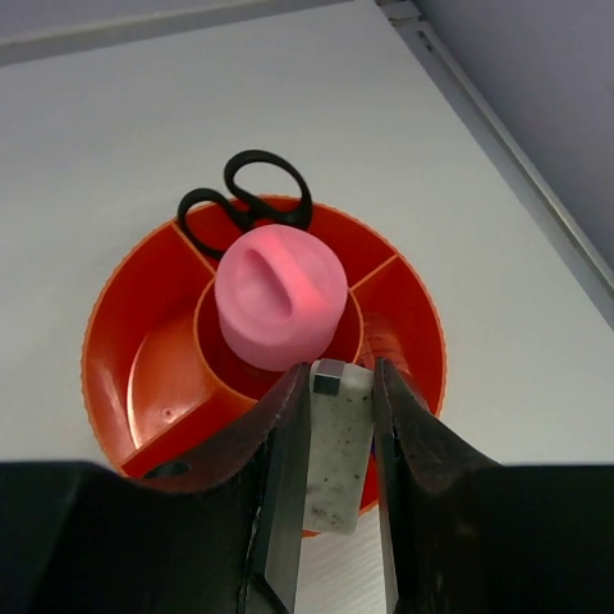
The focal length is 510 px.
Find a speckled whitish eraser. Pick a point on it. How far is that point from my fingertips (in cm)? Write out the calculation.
Where the fingertips would meet: pixel (342, 376), depth ~ 14.9 cm
Speckled whitish eraser: pixel (339, 384), depth ~ 14.7 cm
Forward = object depth - fingertip depth = 14.7 - 14.9 = -0.2 cm
Right of the fingertips ~ -0.1 cm
Down from the fingertips ~ 0.2 cm
Distance = sqrt(forward**2 + right**2 + down**2) = sqrt((-0.2)**2 + (-0.1)**2 + 0.2**2) = 0.3 cm
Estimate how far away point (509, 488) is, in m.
0.033
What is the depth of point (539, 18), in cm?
40.1
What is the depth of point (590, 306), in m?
0.369
